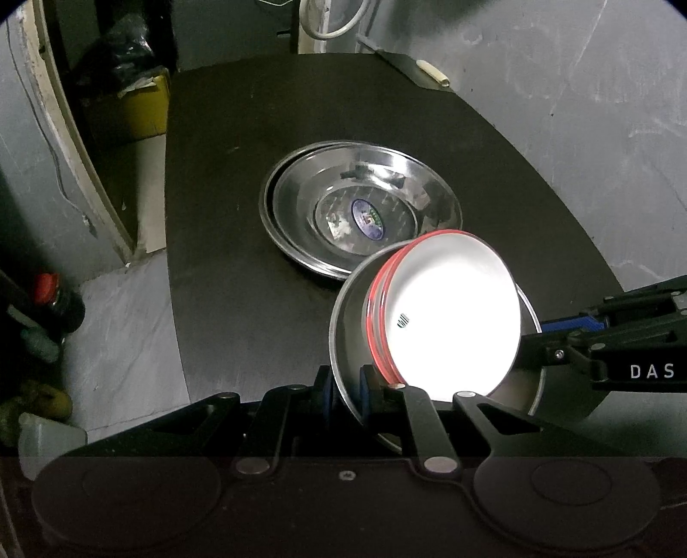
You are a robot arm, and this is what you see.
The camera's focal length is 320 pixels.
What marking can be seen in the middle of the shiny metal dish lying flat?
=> There is an oval blue or purple sticker with a light border in its middle.
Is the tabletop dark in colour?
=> Yes, it is.
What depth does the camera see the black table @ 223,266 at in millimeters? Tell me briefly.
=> Close to 242 mm.
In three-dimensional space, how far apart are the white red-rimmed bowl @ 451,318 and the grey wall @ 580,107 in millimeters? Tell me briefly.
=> Around 380 mm.
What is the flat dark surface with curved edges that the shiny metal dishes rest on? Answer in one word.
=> Table
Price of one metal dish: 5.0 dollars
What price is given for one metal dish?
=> The price given for one metal dish is 5.0 dollars.
